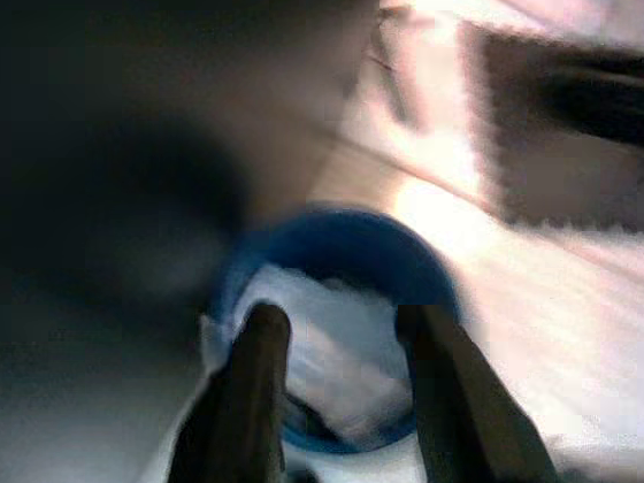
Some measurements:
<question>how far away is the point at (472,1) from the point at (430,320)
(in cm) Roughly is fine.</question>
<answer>distance from the point at (430,320) to the point at (472,1) is roughly 127 centimeters</answer>
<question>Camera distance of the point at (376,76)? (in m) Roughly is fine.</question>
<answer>From the lens, the point at (376,76) is about 0.98 meters away.</answer>
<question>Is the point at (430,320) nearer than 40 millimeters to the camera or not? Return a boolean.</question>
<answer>False</answer>
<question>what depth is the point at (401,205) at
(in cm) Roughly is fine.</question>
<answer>The point at (401,205) is at a depth of 87 centimeters.</answer>
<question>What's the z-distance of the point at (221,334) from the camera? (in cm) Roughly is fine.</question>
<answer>Relative to the camera, the point at (221,334) sits at a depth of 52 centimeters.</answer>
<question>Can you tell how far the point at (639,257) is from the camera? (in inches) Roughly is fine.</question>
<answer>Looking through the camera, the point at (639,257) is about 36 inches away.</answer>
